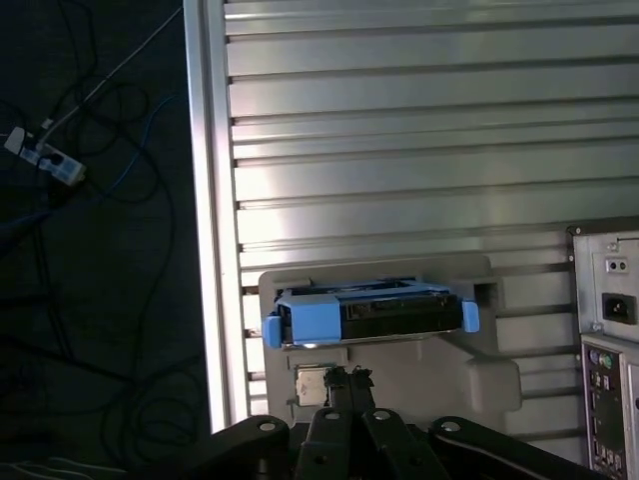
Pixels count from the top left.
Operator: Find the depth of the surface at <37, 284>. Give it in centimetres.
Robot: Around 113.6 centimetres.
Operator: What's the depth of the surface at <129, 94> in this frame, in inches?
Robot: Around 46.1 inches.
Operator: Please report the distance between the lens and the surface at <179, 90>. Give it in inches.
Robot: Around 46.4 inches.
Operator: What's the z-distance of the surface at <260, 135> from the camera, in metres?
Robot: Around 0.370 metres.
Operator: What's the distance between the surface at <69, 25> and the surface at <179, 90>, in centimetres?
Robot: Around 37.9 centimetres.
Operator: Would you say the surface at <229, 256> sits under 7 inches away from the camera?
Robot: No.
